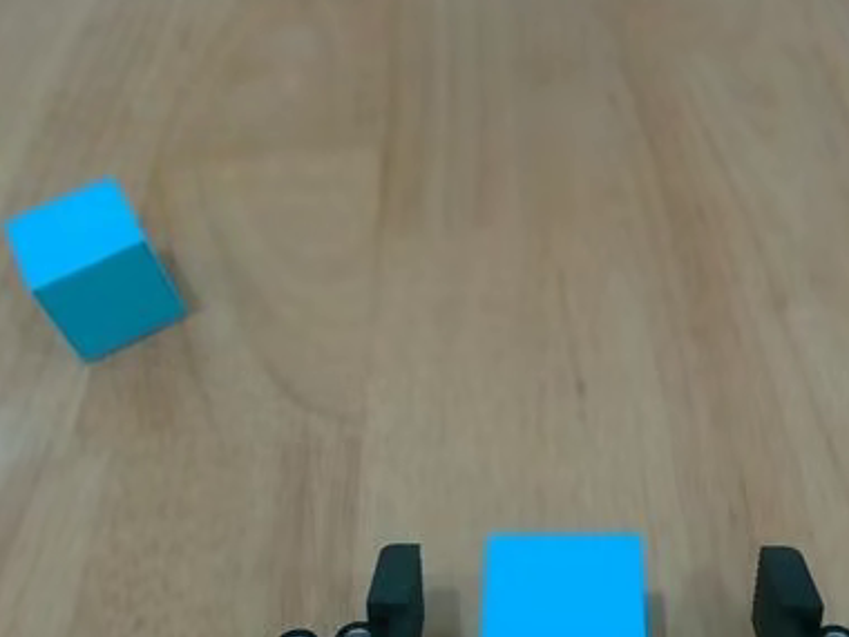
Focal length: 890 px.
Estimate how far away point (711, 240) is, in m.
0.249
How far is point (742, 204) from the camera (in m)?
0.257
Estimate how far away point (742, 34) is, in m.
0.310
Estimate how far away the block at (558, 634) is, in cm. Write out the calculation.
Real size ≈ 3.0 cm
Edges: (479, 634), (651, 634)
Apparent size = 651 − 479 = 172 px
Distance from the camera = focal length × real size ÷ apparent size = 890 × 3.0 ÷ 172 = 15.5 cm
